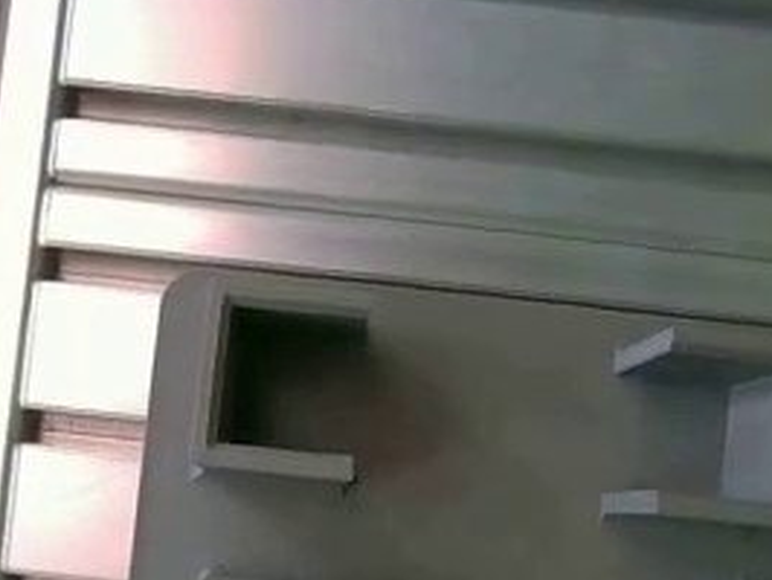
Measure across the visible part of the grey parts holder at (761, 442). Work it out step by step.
Physical size ≈ 3.8 cm
Opposite edges: (710, 519), (724, 328)
Size in pixels = sqrt((724 - 710)^2 + (519 - 328)^2) = 192 px
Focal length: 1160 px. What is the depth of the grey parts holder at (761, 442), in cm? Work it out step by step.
Distance = focal length * physical size / size in pixels = 1160 * 3.8 / 192 = 23.0 cm
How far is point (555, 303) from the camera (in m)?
0.277
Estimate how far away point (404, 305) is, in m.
0.270
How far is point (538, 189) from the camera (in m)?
0.277
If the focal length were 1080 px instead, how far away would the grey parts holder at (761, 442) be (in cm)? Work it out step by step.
Distance = focal length * physical size / size in pixels = 1080 * 3.8 / 192 = 21.4 cm
